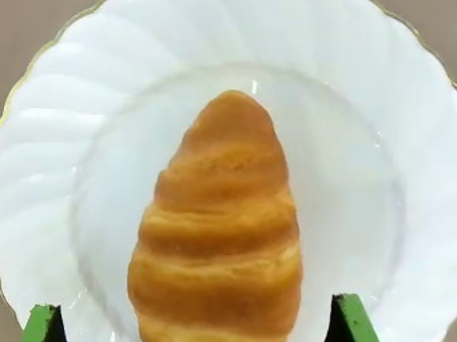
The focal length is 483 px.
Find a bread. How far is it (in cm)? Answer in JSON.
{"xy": [218, 251], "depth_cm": 16.4}
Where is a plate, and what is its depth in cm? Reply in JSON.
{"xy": [63, 115], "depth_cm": 19.3}
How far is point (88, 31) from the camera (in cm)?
18.0
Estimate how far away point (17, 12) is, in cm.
19.4
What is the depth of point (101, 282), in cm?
21.5
